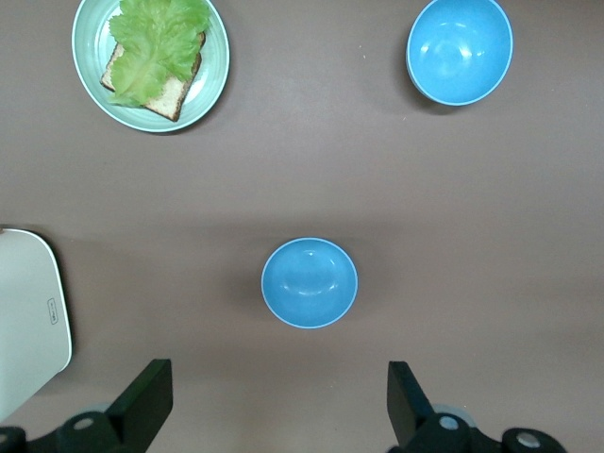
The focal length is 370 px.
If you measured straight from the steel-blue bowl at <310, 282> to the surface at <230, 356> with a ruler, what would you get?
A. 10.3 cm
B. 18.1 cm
B
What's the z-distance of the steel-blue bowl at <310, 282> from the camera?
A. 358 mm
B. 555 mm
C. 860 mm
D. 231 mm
B
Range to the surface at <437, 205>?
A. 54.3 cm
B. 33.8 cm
A
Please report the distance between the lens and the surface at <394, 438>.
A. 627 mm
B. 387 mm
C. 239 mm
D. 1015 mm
A
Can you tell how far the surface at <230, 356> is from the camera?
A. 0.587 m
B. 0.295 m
A
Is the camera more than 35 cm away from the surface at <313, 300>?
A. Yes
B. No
A
